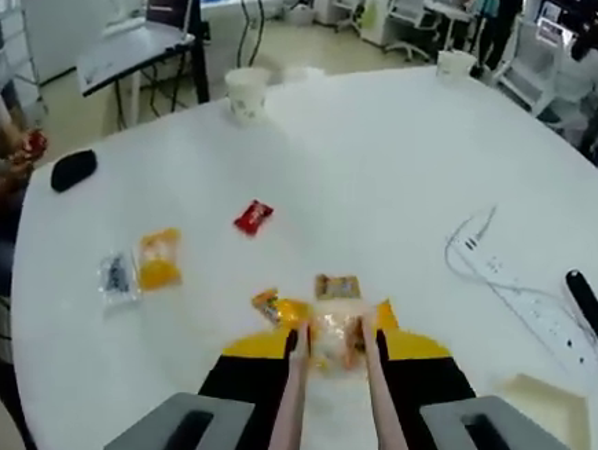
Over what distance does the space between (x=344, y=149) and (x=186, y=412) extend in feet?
1.395

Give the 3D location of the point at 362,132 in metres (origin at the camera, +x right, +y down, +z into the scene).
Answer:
(0.106, -0.156, 0.469)

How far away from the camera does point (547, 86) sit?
1061 mm

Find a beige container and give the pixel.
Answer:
(547, 409)

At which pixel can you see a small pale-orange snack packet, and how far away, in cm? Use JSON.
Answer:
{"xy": [336, 329], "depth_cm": 13.1}

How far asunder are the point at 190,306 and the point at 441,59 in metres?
0.795

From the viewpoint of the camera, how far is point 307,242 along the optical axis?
32.7 cm

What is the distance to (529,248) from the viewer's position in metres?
0.316

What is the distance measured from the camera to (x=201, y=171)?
15.71 inches

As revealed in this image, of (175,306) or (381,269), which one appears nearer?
(175,306)

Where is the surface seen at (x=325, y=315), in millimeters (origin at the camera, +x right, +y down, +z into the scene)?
(12, 45, 138)

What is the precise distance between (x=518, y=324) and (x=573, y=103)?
79.57 inches

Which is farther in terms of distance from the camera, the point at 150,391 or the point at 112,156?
the point at 112,156

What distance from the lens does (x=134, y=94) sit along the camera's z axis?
1548 mm

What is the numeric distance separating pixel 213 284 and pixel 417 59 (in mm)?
3599

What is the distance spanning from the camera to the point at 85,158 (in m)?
0.387

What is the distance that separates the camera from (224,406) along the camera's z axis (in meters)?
0.059

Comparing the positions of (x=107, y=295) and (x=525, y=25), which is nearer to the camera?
(x=107, y=295)

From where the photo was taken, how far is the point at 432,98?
58.3 cm

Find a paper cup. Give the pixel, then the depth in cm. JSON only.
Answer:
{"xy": [248, 94], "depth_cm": 42.6}
